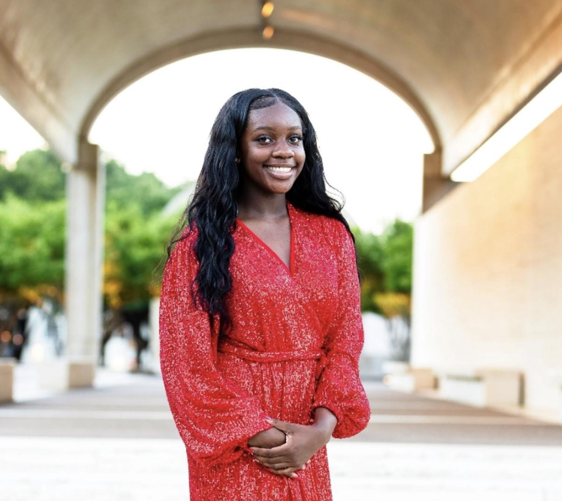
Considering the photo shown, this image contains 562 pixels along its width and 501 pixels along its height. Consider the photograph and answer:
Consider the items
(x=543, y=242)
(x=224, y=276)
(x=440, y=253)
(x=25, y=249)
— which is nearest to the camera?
(x=224, y=276)

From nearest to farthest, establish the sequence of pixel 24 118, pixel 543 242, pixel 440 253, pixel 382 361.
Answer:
pixel 543 242 < pixel 24 118 < pixel 440 253 < pixel 382 361

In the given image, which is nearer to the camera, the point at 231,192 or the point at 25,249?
the point at 231,192

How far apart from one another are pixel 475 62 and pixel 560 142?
4.44 meters

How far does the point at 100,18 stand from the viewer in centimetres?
1816

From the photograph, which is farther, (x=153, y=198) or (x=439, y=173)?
(x=153, y=198)

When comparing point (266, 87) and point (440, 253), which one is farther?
point (440, 253)

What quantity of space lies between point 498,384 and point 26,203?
108 feet

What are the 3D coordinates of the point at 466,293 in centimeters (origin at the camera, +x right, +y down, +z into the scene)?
(391, 91, 2045)

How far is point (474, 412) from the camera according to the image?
13906 millimetres

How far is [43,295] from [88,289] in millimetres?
19066

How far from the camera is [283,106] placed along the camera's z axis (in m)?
2.57

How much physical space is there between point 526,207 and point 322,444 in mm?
13764

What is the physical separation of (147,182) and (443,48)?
37.8 meters

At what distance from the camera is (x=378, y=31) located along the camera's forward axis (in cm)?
2062

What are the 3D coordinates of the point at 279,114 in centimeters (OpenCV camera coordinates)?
(0, -36, 256)

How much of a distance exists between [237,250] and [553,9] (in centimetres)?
1199

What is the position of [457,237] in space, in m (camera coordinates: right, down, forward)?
(3.92, -0.28, 21.58)

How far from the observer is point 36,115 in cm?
1844

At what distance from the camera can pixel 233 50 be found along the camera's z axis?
902 inches

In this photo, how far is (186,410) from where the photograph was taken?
2.41m

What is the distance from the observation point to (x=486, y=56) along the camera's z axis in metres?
16.9

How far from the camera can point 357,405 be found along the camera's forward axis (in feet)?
8.13
